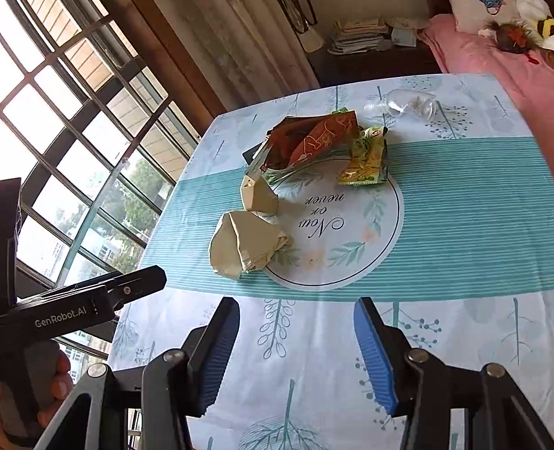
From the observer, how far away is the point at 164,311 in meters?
0.368

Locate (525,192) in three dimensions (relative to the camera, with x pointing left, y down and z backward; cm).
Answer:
(-29.4, -4.1, -22.4)

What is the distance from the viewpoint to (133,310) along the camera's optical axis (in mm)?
403

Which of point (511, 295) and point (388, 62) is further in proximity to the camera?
point (388, 62)

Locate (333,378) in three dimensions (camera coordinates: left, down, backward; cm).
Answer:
(-5.1, 14.6, -22.7)

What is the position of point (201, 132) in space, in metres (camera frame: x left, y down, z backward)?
(0.290, -0.346, -0.968)

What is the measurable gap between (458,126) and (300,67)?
0.865 m

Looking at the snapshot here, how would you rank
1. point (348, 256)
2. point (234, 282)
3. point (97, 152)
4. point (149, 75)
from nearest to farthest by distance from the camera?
point (348, 256)
point (234, 282)
point (97, 152)
point (149, 75)

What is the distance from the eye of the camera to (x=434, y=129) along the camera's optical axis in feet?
1.107

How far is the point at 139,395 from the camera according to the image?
0.214 feet

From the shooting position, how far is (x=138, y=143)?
2.362 ft

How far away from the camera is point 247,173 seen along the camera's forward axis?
0.325 metres

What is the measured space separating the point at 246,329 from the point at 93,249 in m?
0.540

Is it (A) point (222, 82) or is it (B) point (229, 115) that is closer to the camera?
(B) point (229, 115)

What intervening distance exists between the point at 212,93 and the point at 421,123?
77.1cm

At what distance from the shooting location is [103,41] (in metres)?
0.605

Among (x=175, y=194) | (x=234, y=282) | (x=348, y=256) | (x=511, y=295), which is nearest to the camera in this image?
(x=511, y=295)

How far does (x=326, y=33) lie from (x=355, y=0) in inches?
10.31

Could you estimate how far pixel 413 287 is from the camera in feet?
0.791

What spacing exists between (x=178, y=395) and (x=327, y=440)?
0.211 meters

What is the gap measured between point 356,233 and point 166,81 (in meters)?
0.833

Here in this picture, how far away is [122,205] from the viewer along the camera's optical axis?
27.25 inches

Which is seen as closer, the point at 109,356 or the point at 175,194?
the point at 109,356
